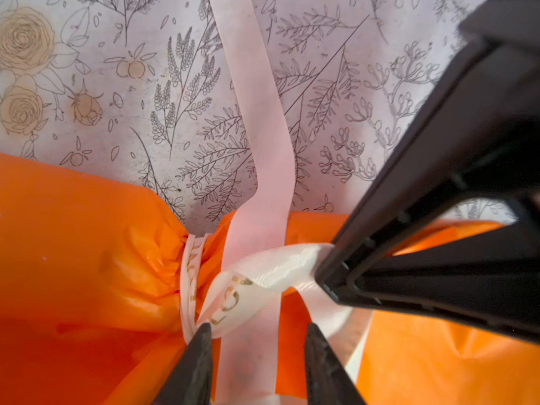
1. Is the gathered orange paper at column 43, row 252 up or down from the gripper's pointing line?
up
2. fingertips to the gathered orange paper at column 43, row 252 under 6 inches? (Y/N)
Y
